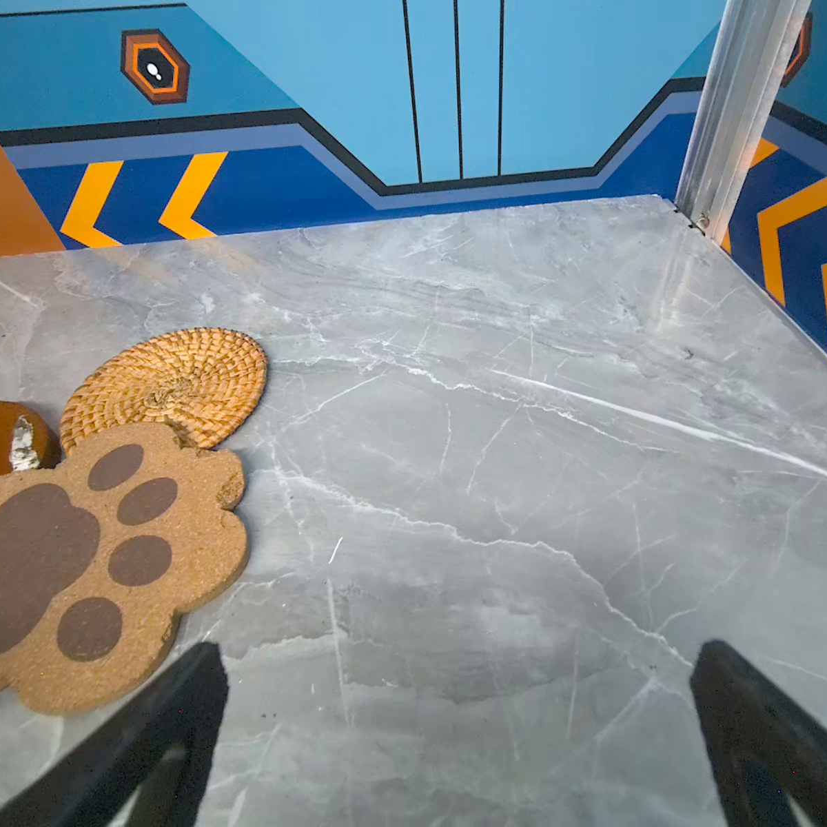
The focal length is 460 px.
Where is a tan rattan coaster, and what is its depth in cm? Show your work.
Position in the image: (189, 380)
Opposite edges: (76, 391), (263, 386)
Apparent size = sqrt((263 - 76)**2 + (391 - 386)**2) = 187 px
Real size ~ 10.8 cm
Distance from the camera = focal length * real size / apparent size = 460 * 10.8 / 187 = 26.6 cm
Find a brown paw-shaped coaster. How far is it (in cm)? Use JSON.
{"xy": [69, 558], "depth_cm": 19.1}
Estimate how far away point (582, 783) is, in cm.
14.6
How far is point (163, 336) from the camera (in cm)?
29.5
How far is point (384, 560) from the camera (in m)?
0.197
